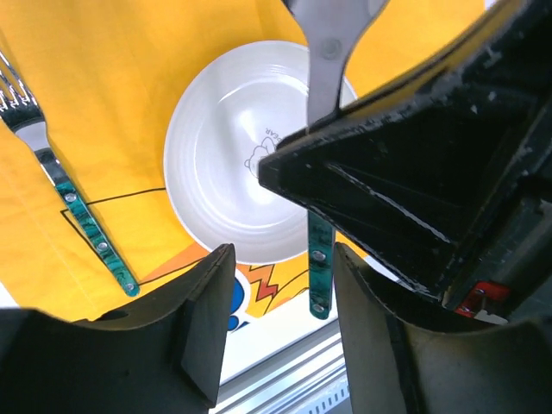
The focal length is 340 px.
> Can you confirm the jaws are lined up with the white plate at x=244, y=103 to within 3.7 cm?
No
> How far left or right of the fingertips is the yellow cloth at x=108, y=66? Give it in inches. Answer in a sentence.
To be in line with the yellow cloth at x=108, y=66, the fingertips should slide 5.0 in to the left.
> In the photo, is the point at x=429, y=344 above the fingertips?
No.
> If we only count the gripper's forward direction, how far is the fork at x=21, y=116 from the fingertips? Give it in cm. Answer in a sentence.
For the fingertips to be even with the fork at x=21, y=116, the arm must advance 11.1 cm.
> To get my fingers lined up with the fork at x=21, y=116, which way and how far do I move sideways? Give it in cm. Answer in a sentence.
Seen from the wrist camera, the fork at x=21, y=116 is offset from the fingertips by 17.8 cm to the left.
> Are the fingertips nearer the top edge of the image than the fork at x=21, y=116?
No.
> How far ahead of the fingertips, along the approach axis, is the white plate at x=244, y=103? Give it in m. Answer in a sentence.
The fingertips would come level with the white plate at x=244, y=103 after a forward move of 0.175 m.
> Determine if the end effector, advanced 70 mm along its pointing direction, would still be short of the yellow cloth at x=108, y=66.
Yes
